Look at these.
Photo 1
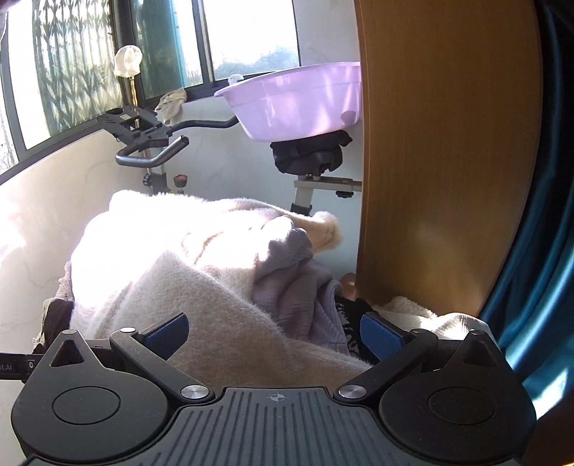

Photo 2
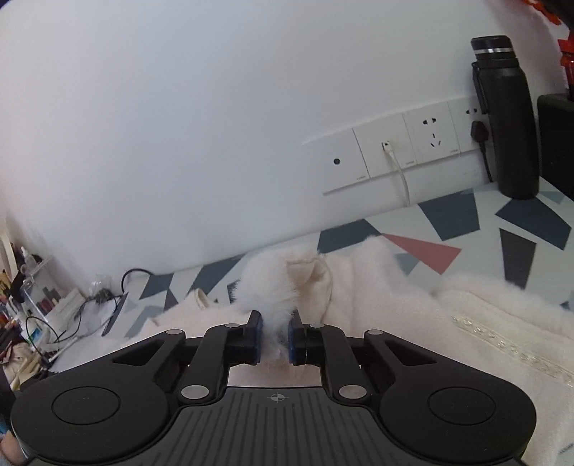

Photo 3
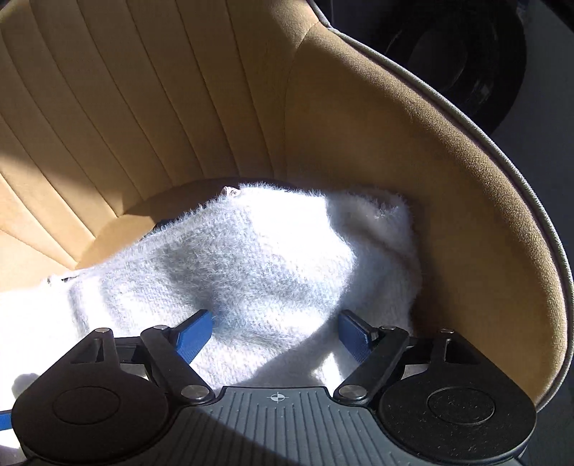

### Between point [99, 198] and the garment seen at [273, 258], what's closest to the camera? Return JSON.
{"result": "garment seen at [273, 258]"}

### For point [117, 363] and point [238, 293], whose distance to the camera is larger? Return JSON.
{"result": "point [238, 293]"}

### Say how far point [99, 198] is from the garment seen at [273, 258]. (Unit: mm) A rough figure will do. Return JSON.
{"result_mm": 295}

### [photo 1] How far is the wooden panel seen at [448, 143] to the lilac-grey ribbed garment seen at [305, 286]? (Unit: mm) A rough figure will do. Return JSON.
{"result_mm": 324}

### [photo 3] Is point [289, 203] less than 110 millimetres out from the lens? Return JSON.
{"result": false}

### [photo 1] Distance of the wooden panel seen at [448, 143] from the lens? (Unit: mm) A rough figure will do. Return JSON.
{"result_mm": 330}

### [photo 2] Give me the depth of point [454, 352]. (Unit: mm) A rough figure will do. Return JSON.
{"result_mm": 152}

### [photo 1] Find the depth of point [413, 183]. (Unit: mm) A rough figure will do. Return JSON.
{"result_mm": 393}

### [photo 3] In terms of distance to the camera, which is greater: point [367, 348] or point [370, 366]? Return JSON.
{"result": "point [367, 348]"}

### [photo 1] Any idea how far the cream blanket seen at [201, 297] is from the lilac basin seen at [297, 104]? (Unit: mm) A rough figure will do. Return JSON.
{"result_mm": 543}

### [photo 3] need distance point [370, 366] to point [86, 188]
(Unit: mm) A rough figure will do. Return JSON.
{"result_mm": 363}

